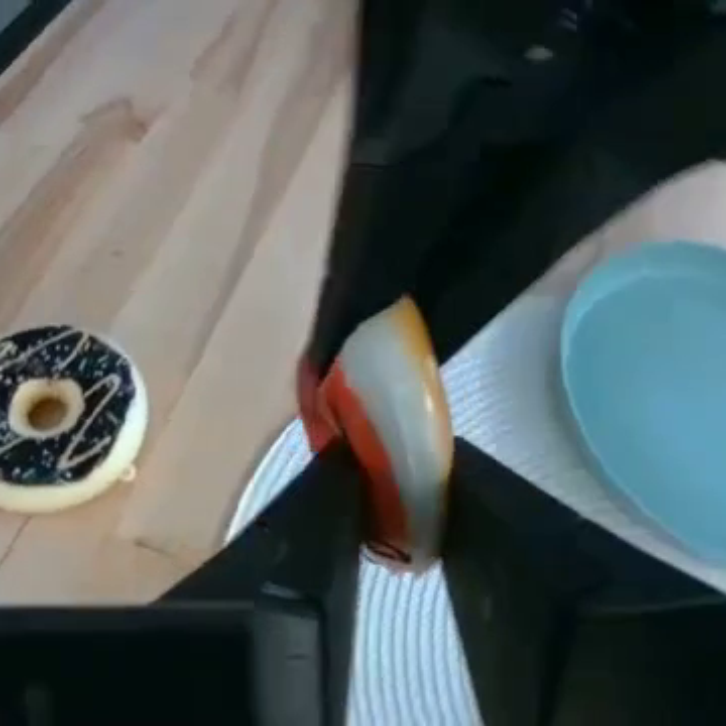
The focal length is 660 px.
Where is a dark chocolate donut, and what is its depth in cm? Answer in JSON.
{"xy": [57, 351], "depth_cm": 27.9}
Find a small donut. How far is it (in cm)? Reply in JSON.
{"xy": [43, 412], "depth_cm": 26.9}
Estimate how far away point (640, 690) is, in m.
0.050
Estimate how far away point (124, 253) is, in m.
0.342
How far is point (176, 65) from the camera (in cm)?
41.7
